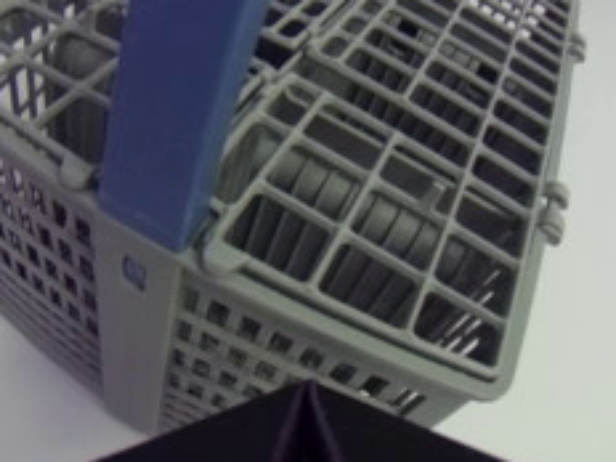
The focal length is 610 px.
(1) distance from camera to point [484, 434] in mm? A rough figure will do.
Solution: about 234 mm
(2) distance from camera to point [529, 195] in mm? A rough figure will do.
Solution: about 141 mm
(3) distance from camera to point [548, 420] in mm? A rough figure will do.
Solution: about 246 mm
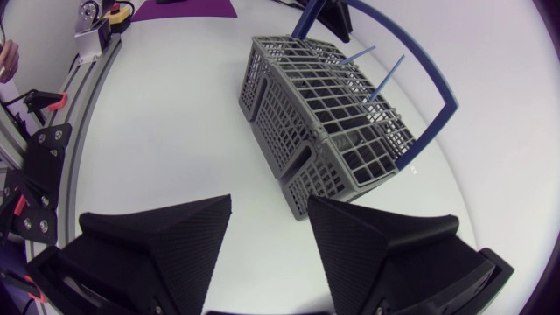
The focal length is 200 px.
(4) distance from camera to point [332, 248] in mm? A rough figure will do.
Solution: about 82 mm
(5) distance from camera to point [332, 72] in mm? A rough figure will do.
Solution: about 225 mm
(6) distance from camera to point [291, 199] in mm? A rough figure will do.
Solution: about 237 mm
